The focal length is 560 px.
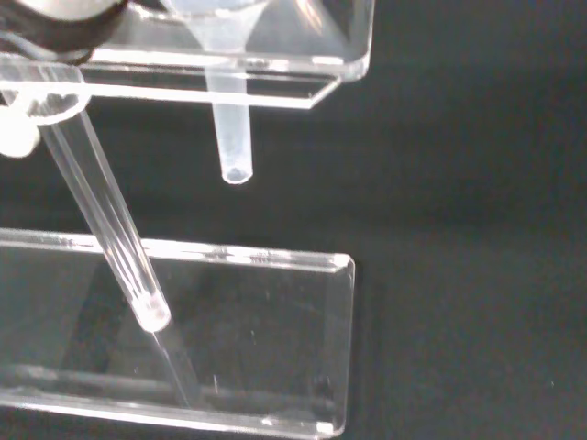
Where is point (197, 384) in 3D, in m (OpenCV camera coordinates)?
(-0.046, 0.077, 0.265)

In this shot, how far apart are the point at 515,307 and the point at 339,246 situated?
9.7 centimetres

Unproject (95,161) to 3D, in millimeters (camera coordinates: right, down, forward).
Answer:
(-70, -21, 198)

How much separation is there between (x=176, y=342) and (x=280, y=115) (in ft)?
0.60

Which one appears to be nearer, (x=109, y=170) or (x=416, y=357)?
(x=109, y=170)

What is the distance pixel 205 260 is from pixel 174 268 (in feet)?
0.06

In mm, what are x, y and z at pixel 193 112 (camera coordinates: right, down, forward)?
(-72, -77, 397)

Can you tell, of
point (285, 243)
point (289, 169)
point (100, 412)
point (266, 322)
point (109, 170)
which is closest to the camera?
point (109, 170)

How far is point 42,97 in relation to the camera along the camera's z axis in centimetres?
15.7

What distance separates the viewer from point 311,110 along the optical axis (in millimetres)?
395

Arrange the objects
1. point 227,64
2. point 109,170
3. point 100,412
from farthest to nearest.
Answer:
1. point 100,412
2. point 109,170
3. point 227,64

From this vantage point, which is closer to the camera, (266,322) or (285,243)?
(266,322)

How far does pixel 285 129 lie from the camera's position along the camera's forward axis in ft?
1.25

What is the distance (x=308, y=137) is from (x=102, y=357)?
0.625ft

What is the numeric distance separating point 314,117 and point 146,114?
0.389 ft

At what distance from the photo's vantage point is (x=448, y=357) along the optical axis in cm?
27.3

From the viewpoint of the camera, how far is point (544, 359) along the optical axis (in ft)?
0.89

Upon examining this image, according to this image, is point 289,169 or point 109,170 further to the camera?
point 289,169

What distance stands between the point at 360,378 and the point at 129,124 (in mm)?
239

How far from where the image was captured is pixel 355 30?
0.12 metres

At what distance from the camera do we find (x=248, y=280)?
0.30 metres

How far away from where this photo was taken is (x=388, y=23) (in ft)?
1.51

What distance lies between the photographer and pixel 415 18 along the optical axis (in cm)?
46.4
